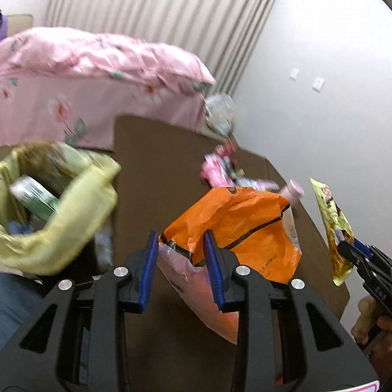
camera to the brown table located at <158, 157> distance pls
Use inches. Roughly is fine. 14
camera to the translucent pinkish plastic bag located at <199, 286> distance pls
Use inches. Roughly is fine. 4
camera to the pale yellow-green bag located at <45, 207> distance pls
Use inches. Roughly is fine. 10
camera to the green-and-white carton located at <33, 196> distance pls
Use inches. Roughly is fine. 9
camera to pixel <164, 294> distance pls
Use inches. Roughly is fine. 7
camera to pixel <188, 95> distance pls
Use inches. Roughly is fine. 20
